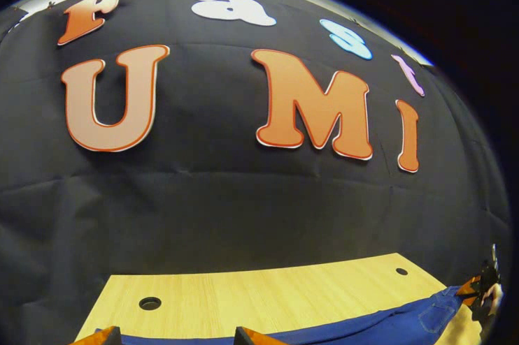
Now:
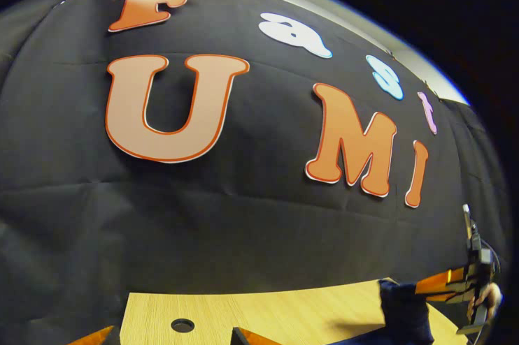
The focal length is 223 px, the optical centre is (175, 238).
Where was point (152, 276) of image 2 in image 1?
[129, 258]
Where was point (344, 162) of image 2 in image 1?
[305, 124]
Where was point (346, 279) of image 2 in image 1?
[343, 255]
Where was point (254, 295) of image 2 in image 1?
[232, 273]
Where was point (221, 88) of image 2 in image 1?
[147, 74]
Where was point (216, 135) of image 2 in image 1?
[150, 117]
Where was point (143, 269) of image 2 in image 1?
[120, 251]
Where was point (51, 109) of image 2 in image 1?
[21, 122]
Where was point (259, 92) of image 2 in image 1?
[195, 71]
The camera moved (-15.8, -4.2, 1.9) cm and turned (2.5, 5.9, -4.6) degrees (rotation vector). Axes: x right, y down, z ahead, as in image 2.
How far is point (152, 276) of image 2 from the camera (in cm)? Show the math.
Match in image 1: (129, 258)
Lens distortion: too large to triangulate
Depth by eye ≈ 64.5 cm
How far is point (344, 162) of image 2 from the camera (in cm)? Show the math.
Match in image 1: (305, 124)
Lens distortion: too large to triangulate
Depth by eye ≈ 47.3 cm
